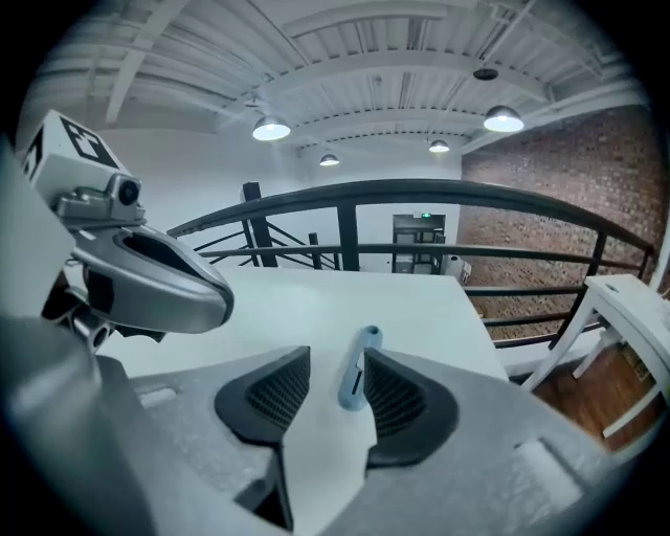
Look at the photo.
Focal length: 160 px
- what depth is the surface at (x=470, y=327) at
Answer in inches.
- Estimated at 7.2 inches.
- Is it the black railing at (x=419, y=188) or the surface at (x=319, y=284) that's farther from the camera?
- The black railing at (x=419, y=188) is the farther one.
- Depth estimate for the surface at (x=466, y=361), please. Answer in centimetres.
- Somewhere near 14.0 centimetres.
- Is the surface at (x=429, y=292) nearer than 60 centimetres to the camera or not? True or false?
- True
